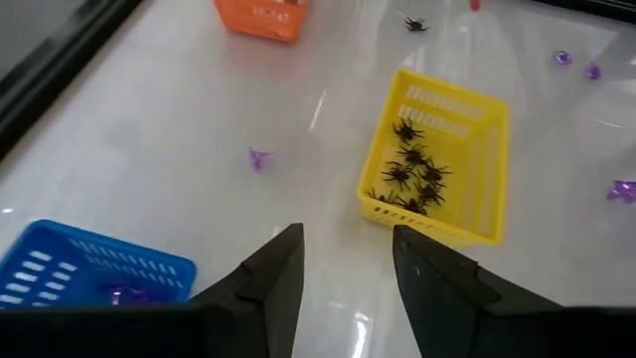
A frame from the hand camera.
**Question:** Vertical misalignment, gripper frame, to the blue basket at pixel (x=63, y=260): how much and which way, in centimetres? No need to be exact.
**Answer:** Offset is 7 centimetres down.

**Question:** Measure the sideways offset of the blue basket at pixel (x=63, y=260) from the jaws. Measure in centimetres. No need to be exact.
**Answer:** Looks like 19 centimetres to the left.

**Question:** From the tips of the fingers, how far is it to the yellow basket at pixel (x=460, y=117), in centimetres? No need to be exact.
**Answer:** approx 27 centimetres

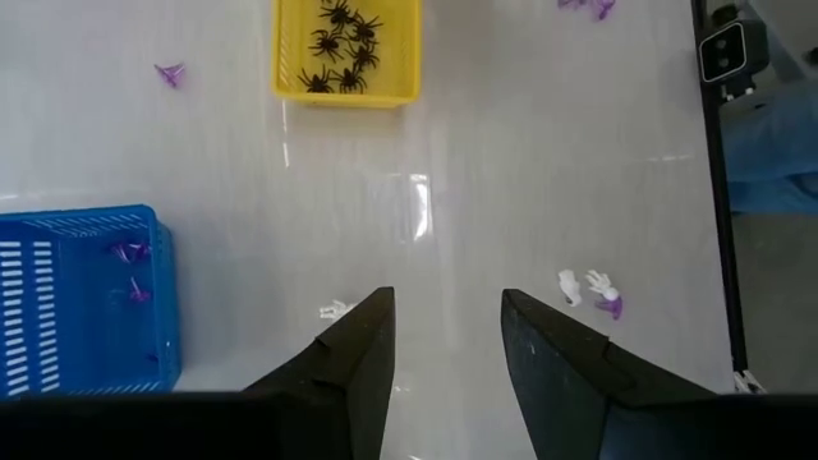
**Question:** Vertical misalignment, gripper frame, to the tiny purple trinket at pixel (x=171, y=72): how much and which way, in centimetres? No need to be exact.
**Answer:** Offset is 7 centimetres up.

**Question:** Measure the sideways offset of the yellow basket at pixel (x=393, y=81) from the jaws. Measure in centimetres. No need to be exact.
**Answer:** Looks like 3 centimetres to the left.

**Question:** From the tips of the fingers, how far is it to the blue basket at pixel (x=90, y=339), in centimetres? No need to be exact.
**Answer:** approx 36 centimetres

